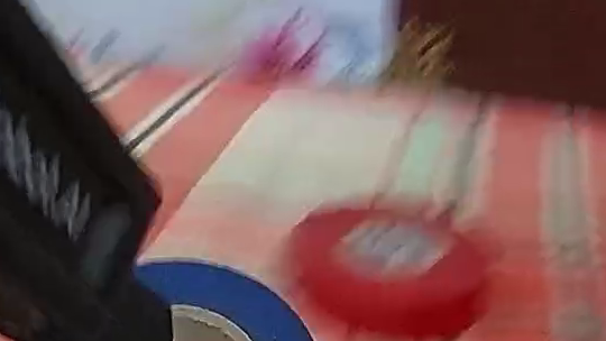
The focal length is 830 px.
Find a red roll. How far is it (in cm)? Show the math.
Location: (387, 269)
Edge pixels: (291, 258), (487, 281)
Span in the image = sqrt((487 - 291)^2 + (281 - 258)^2) = 197 px
Physical span: about 7.0 cm
Distance from the camera = focal length * physical span / span in the image = 830 * 7.0 / 197 = 29.5 cm
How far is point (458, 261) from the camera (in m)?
0.285
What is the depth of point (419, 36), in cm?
47.0
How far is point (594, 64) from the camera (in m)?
0.439
